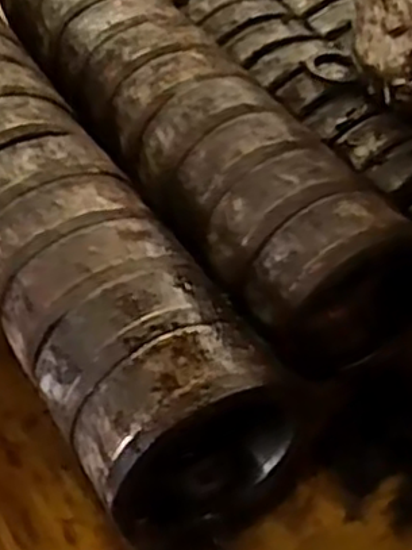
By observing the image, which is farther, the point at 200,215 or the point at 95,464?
the point at 200,215

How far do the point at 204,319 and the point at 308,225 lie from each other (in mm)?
168

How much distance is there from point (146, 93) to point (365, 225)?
38.2cm

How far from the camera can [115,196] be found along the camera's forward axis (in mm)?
978

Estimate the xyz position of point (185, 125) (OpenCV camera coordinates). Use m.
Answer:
(-0.025, -0.189, 1.061)

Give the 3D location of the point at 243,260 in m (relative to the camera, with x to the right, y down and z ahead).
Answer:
(0.044, -0.017, 0.954)

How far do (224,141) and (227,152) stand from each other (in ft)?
0.060

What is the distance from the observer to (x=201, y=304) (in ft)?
2.801

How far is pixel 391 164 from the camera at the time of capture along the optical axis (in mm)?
1072

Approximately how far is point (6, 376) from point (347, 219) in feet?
1.592

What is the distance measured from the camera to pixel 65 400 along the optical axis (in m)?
0.826

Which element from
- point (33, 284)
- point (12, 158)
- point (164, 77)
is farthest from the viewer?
point (164, 77)

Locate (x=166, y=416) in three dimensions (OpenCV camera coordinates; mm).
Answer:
(-35, 128, 751)

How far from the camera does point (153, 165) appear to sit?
1088 millimetres

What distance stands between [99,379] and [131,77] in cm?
50.0

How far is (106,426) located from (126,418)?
2.6cm

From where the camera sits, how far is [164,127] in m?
1.076

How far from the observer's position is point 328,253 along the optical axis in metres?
0.880

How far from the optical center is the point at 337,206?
0.918 metres

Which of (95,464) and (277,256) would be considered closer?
(95,464)

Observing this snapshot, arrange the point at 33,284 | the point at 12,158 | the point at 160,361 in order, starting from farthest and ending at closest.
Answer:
1. the point at 12,158
2. the point at 33,284
3. the point at 160,361

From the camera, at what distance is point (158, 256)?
907 mm
